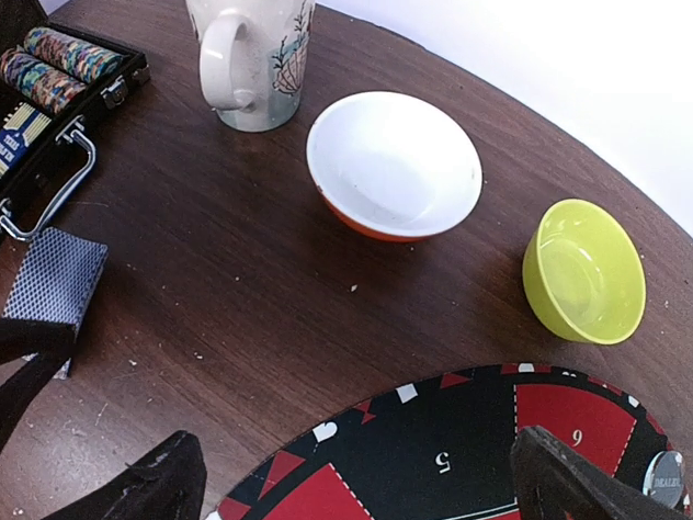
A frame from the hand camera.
Which has the larger distance to the camera, the point at <365, 24> or the point at <545, 315>? Answer: The point at <365, 24>.
20 inches — is the game mat at <457, 459> closer than that to the camera? (yes/no) Answer: Yes.
Estimate, in the real 3D scene, the distance from the point at <365, 24> to the point at <638, 240>. Measure in inches. A rough figure will do. Answer: 15 inches.
